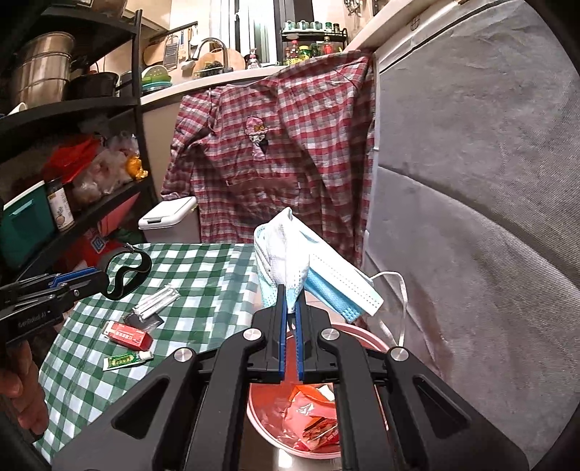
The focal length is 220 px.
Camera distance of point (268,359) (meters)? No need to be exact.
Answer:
Roughly 0.07 m.
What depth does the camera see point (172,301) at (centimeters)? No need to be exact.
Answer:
Roughly 39 cm.
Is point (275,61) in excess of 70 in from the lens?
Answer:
No.
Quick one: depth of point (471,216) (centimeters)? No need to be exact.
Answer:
Roughly 16 cm.
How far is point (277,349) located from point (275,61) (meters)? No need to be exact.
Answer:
Roughly 1.59 m.
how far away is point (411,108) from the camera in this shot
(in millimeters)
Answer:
Roughly 244 mm.
